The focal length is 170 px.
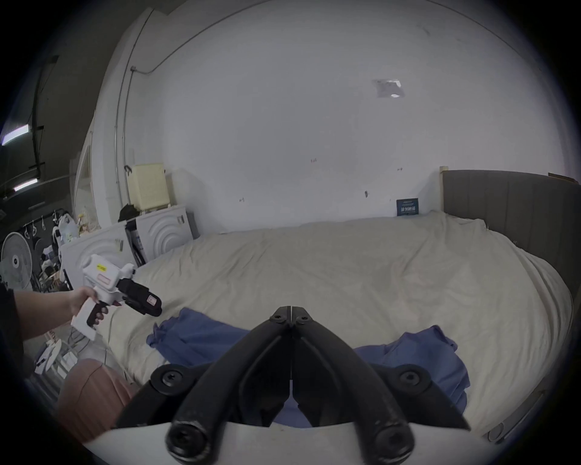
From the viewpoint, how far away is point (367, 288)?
1.333 feet

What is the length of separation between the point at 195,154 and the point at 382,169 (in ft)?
5.379

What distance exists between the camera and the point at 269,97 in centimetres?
108.2

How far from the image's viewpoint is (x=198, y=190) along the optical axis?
4.953 feet

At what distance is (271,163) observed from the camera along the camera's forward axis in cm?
124.3

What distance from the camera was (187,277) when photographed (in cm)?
64.1

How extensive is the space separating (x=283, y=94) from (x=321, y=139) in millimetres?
490

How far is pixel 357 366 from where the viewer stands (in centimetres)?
4.9

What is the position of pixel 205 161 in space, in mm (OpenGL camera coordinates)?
(-800, 668, -1399)

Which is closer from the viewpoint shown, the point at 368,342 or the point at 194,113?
the point at 368,342

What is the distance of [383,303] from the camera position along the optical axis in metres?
0.340

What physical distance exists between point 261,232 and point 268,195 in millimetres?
306

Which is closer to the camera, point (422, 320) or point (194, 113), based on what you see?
point (422, 320)

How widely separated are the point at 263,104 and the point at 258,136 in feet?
0.913

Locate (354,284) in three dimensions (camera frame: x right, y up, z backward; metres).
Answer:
(0.176, -0.143, -0.439)

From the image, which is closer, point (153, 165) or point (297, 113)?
point (297, 113)

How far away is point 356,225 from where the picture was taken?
1.011m

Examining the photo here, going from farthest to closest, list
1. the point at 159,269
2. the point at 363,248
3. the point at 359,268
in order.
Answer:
1. the point at 159,269
2. the point at 363,248
3. the point at 359,268

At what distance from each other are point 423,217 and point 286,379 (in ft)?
3.864

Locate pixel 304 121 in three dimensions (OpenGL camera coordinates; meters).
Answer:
(0.103, 0.810, -1.081)

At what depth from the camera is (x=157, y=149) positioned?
1.547 metres

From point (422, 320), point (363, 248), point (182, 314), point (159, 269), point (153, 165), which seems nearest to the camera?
point (422, 320)

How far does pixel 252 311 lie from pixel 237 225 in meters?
1.165
